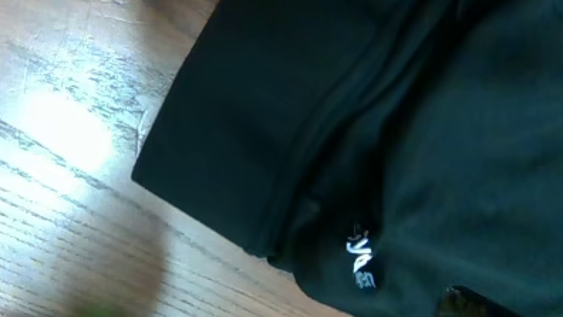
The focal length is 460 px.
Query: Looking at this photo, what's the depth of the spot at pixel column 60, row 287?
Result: The camera is 8.7 in from the spot at pixel column 60, row 287.
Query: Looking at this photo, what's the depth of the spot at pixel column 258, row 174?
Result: The camera is 8.5 in from the spot at pixel column 258, row 174.
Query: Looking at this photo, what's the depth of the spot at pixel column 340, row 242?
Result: The camera is 8.1 in from the spot at pixel column 340, row 242.
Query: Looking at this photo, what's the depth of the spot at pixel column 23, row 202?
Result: The camera is 7.9 in from the spot at pixel column 23, row 202.
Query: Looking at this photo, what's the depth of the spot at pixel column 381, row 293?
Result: The camera is 8.6 in from the spot at pixel column 381, row 293.
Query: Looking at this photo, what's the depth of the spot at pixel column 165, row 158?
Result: The camera is 8.1 in from the spot at pixel column 165, row 158.
